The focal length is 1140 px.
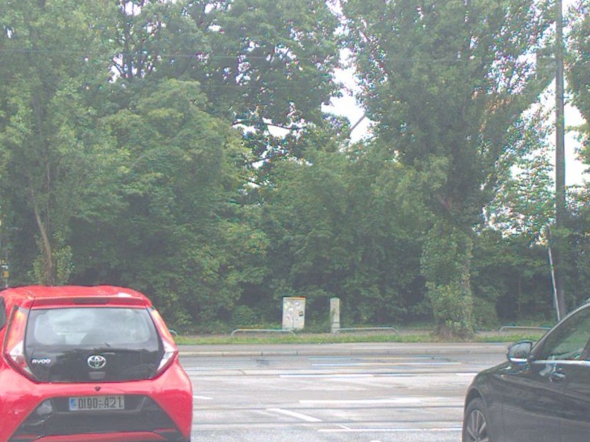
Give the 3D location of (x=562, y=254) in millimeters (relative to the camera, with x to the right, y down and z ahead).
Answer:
(9102, 1098, 38986)

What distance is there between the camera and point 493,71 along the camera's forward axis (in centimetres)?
3068

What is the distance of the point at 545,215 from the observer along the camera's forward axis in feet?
128

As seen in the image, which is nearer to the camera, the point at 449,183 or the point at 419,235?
the point at 449,183

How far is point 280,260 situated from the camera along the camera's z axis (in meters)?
39.2

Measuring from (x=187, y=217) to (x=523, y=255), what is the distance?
38.1 ft

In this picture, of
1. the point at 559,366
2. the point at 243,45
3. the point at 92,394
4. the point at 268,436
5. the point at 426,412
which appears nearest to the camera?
the point at 559,366

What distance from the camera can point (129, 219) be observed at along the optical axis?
37.2 m

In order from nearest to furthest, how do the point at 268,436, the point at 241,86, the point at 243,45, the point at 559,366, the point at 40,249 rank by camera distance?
the point at 559,366, the point at 268,436, the point at 40,249, the point at 243,45, the point at 241,86

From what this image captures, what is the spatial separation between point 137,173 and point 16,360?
29436 mm

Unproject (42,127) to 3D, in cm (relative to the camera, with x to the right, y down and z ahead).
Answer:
(-688, -245, 3105)

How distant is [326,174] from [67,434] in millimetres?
28966

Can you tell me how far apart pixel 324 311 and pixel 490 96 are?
1065 cm

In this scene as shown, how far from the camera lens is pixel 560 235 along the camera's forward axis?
38668 millimetres

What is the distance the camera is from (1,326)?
9.41 m

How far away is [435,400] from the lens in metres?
14.3

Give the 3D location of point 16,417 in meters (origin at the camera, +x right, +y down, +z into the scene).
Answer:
(-2.02, 1.36, 8.18)

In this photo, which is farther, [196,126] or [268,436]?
[196,126]

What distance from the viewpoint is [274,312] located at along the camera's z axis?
39.4 meters

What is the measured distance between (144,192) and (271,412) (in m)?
24.0

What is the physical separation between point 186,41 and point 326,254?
12.4 metres

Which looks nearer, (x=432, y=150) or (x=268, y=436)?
(x=268, y=436)

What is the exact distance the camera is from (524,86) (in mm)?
30539
